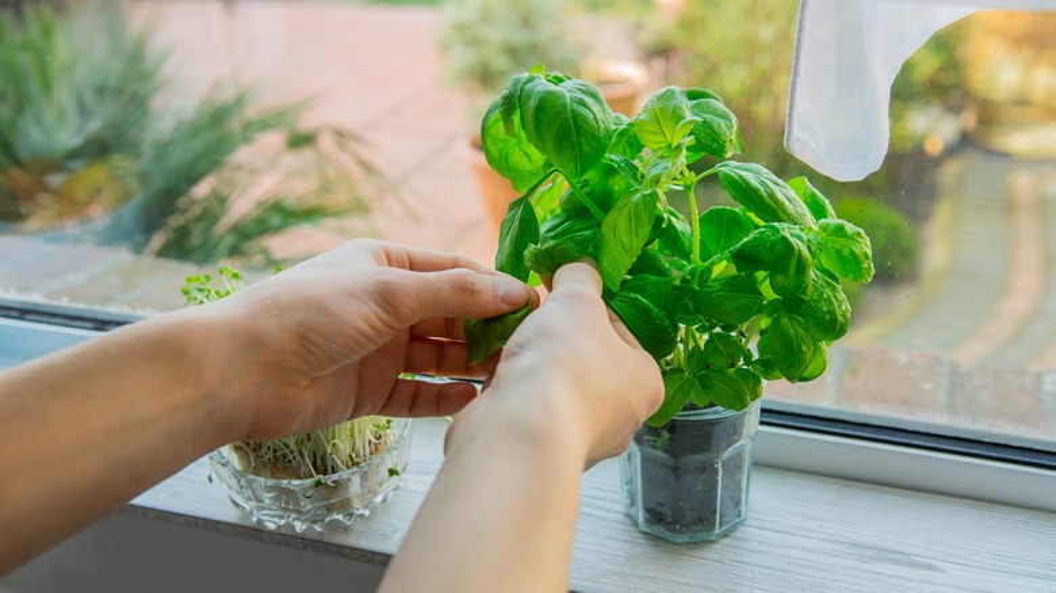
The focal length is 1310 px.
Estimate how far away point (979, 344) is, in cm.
107.3
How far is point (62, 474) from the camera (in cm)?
77.0
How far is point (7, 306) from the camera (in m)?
1.243
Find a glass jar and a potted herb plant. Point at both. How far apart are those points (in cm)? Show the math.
Glass jar: at (320, 489), depth: about 94.8 cm
Potted herb plant: at (673, 274), depth: about 86.1 cm
Gap in the image plane: about 29.1 cm
Depth gap = 94.8 - 86.1 = 8.7 cm
Distance = sqrt(gap in the image plane^2 + depth gap^2) = sqrt(29.1^2 + 8.7^2) = 30.4 cm
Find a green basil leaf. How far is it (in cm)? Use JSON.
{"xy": [566, 122], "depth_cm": 75.2}
